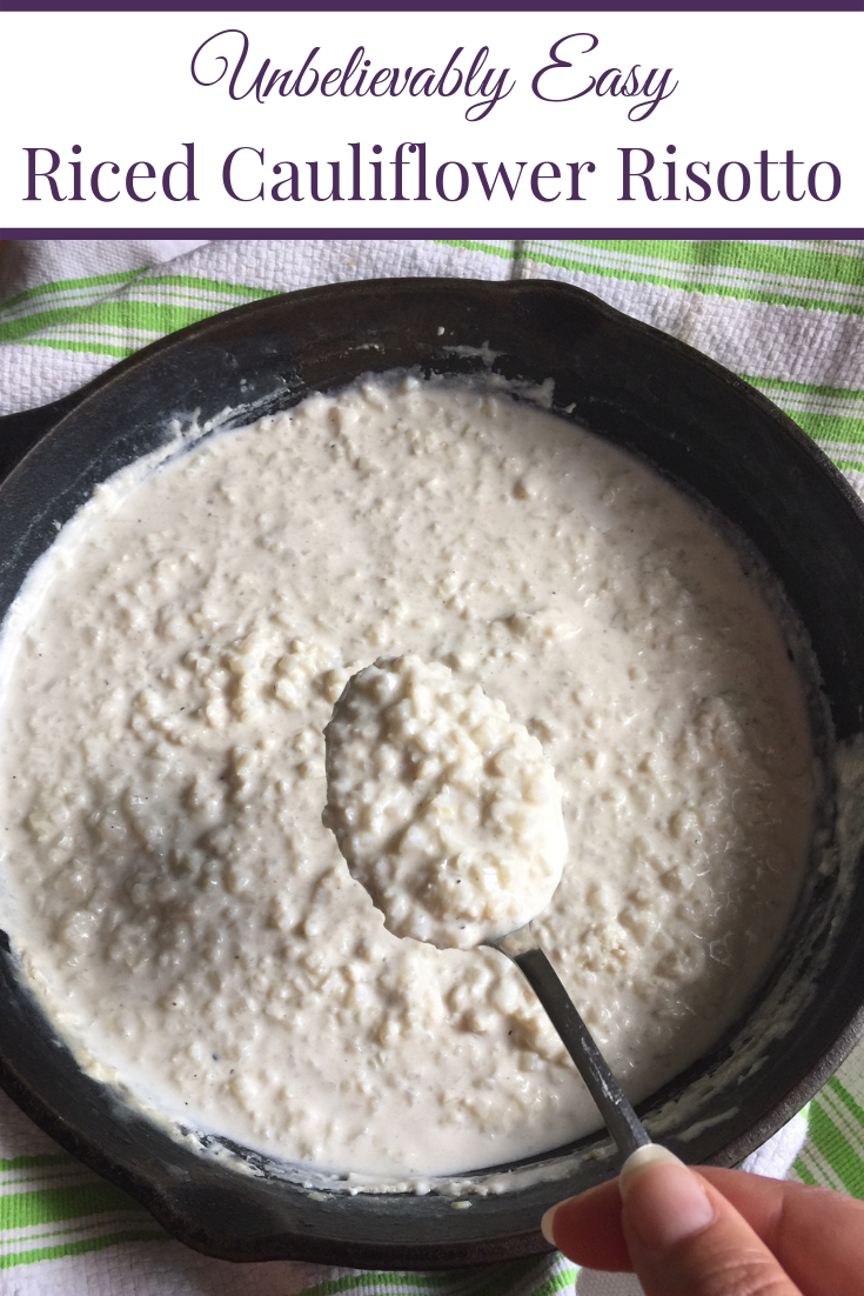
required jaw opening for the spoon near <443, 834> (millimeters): 48
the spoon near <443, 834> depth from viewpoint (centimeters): 41
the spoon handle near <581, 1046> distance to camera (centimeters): 39
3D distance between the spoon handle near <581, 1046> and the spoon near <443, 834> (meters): 0.05
